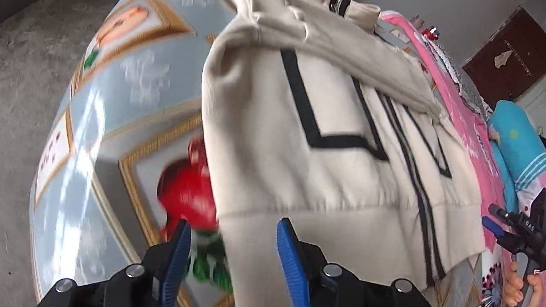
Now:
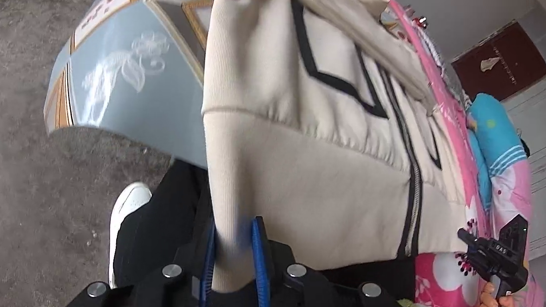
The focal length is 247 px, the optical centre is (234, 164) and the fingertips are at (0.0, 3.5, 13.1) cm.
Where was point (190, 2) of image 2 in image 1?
[129, 153]
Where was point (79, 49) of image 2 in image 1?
[37, 209]
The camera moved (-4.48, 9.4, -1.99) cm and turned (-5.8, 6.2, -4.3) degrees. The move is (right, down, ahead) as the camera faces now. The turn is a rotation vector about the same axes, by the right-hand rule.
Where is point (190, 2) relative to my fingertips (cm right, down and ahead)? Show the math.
Match in image 1: (129, 153)
Lens distortion: too large to triangulate
Estimated depth ≈ 15.3 cm
Right of the camera ≈ -3.3 cm
Down from the camera ≈ -12.1 cm
From the fingertips = (right, down, depth) - fingertips = (-3.3, -12.1, 15.3) - (0.0, 3.5, 13.1) = (-3.3, -15.6, 2.2) cm
Between the fingers? no
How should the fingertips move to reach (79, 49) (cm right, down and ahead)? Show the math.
Match in image 1: (37, 209)
Lens distortion: too large to triangulate
Estimated depth ≈ 14.1 cm
Right of the camera ≈ -11.4 cm
Down from the camera ≈ -8.5 cm
From the fingertips = (right, down, depth) - fingertips = (-11.4, -8.5, 14.1) - (0.0, 3.5, 13.1) = (-11.4, -12.0, 1.0) cm
Between the fingers? no
